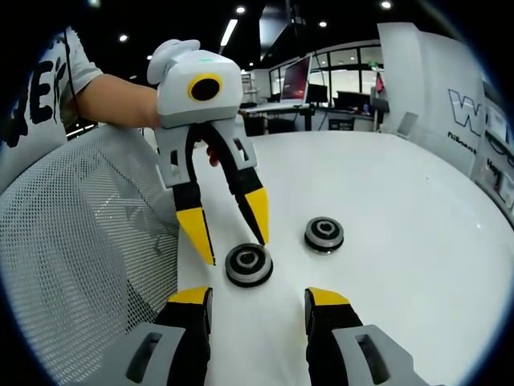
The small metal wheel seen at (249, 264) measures 0.04 m across.
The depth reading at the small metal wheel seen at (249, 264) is 0.14 m.
